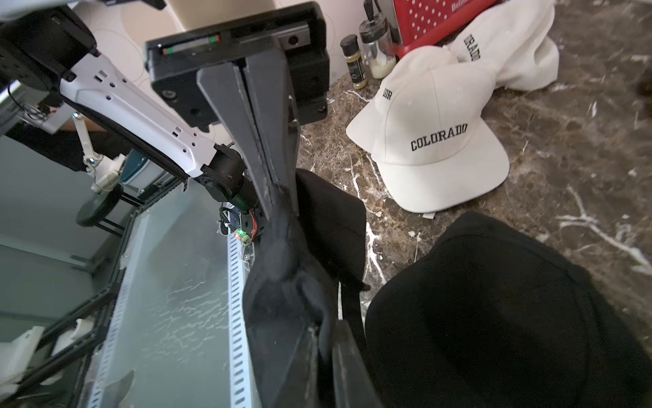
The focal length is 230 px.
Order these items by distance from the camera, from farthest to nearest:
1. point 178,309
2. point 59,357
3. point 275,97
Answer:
point 59,357 → point 178,309 → point 275,97

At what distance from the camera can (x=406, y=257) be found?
0.333 m

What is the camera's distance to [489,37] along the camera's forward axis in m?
0.393

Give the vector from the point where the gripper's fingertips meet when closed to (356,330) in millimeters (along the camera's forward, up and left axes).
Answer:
(87, -45, -24)

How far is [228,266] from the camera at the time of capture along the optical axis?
48.5cm

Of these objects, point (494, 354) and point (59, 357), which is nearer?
point (494, 354)

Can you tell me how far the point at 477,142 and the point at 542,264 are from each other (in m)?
0.216

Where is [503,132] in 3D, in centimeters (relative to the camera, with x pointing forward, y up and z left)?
(36.1, 10.3, -28.2)

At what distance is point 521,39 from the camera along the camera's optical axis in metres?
0.360

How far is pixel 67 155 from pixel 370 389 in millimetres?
1740

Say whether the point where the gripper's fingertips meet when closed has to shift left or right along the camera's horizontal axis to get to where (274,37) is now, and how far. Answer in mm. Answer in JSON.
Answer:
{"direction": "left", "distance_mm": 29}

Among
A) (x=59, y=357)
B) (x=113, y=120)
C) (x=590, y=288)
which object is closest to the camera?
(x=590, y=288)

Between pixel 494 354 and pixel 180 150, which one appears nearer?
pixel 494 354

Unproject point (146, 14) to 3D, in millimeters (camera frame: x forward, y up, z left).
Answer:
(508, 391, 398)

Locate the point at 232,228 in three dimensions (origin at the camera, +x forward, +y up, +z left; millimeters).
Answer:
(525, -56, 213)

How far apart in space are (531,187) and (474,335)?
0.215 metres

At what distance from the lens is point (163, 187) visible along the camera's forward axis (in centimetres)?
86.5

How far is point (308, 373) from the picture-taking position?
0.067m

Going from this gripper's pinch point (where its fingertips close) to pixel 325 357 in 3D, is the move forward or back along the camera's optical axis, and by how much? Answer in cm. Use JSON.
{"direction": "back", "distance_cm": 2.0}

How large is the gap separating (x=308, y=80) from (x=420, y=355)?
281 mm

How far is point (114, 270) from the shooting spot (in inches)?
27.53

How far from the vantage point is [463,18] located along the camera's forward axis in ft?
1.637

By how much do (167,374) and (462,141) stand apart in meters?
0.632

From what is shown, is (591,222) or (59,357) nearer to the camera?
(591,222)

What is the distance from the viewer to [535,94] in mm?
367

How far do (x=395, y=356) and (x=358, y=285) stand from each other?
0.560 ft

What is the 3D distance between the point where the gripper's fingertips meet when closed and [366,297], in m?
0.254
